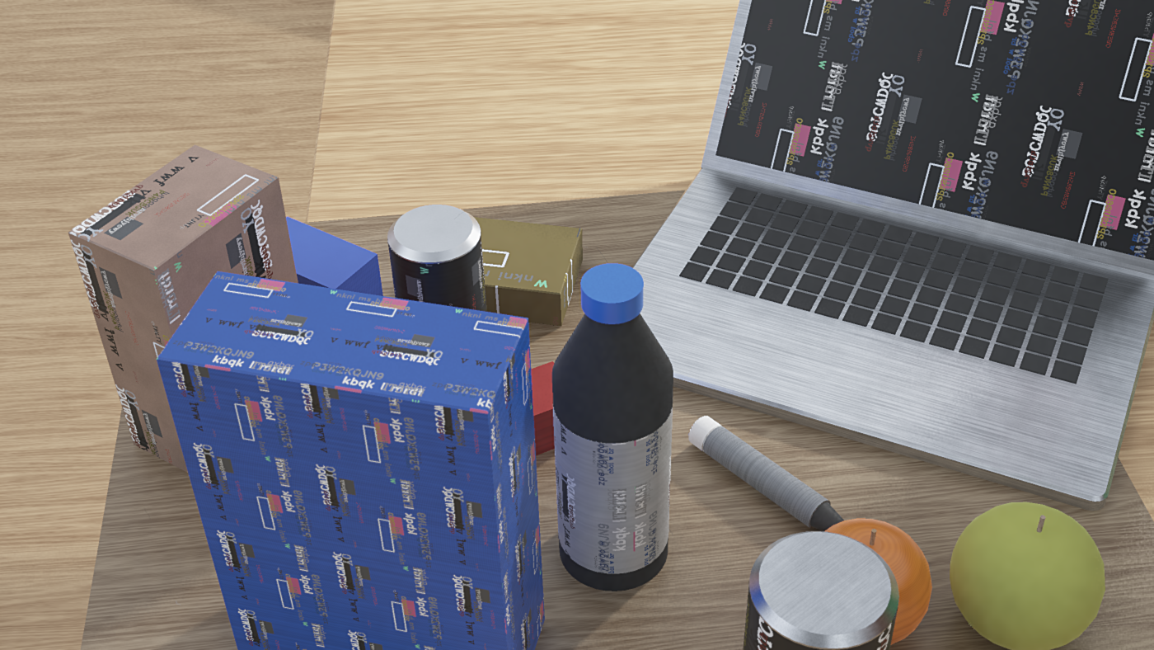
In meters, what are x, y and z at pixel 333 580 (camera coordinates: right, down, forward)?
(-0.117, 0.123, 0.704)

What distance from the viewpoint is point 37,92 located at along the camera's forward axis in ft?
7.838

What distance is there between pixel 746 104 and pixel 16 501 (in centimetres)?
107.1

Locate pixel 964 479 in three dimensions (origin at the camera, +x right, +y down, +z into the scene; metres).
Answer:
(0.227, 0.091, 0.858)

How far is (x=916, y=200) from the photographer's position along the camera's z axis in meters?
1.030

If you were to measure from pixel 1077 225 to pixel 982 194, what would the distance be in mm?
66

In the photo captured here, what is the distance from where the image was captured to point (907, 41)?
1.022 meters

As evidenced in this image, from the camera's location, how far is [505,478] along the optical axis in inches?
25.57

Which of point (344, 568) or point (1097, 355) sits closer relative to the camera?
point (344, 568)

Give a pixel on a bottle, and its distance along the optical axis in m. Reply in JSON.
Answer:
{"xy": [612, 437], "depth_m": 0.723}

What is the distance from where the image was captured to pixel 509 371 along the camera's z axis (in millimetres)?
628

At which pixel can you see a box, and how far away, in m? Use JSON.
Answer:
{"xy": [530, 268], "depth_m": 0.970}

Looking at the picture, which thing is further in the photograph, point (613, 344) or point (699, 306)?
point (699, 306)

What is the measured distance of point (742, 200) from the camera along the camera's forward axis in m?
1.049

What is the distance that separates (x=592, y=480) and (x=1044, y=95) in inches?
18.10

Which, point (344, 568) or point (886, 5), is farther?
point (886, 5)

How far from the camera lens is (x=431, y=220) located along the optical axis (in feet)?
2.743

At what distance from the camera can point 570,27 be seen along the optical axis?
1268 millimetres

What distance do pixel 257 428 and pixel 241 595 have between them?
0.128m
